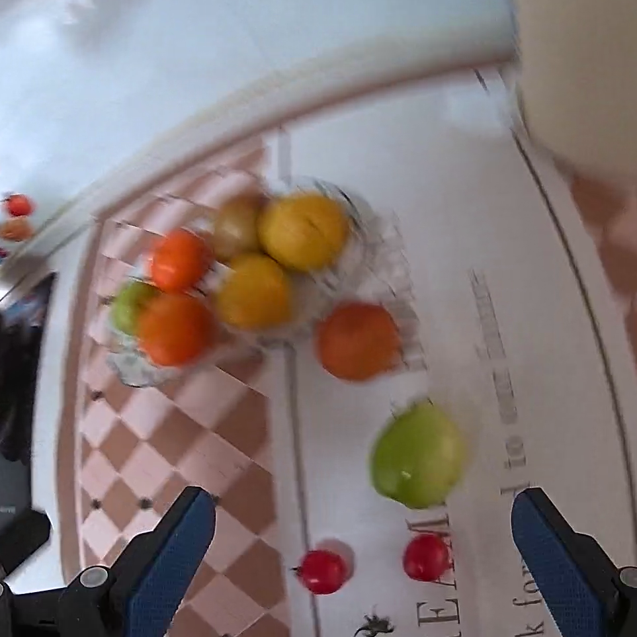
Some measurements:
> Can you estimate how wide the green fruit located at (421, 454) actually is? Reply in plain English.
The true width of the green fruit located at (421, 454) is 2.0 inches.
> From the camera, how far is the red cherry tomato located at (428, 559)? Reply in plain English.
Seen from the camera, the red cherry tomato located at (428, 559) lies at a depth of 8.9 inches.
> What's the distance from my viewpoint to the green fruit located at (421, 454)? Reply in plain English.
The range from the camera to the green fruit located at (421, 454) is 8.7 inches.
> dist the red cherry tomato located at (428, 559) to the green fruit located at (421, 454)? Reply in plain English.
Going straight from the red cherry tomato located at (428, 559) to the green fruit located at (421, 454) covers 2.7 inches.
